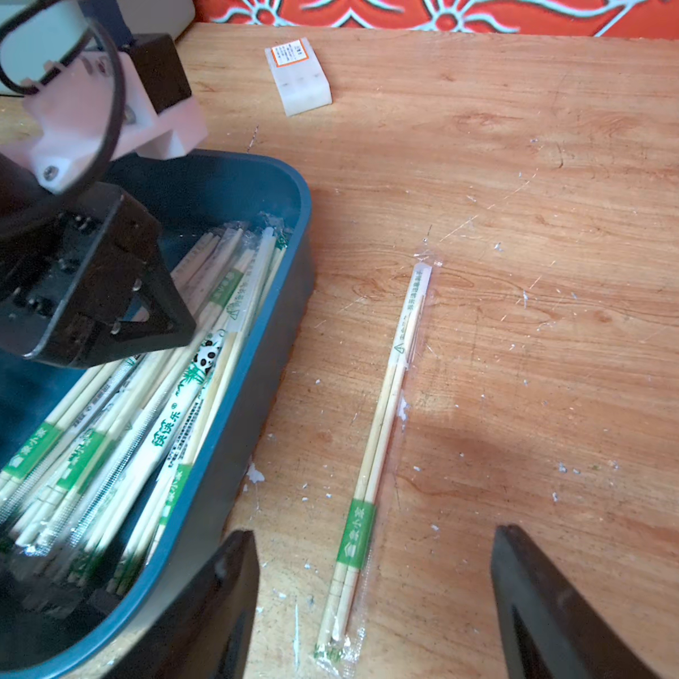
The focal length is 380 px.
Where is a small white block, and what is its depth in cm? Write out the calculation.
Pixel: (301, 81)
Edge pixels: (276, 84), (321, 68)
Apparent size = √((321 − 276)² + (84 − 68)²) = 48 px
Physical size ≈ 4.7 cm
Distance from the camera = focal length × physical size ÷ apparent size = 380 × 4.7 ÷ 48 = 37.2 cm
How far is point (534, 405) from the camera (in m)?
0.213
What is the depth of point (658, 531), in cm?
18.0
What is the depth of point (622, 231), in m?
0.270
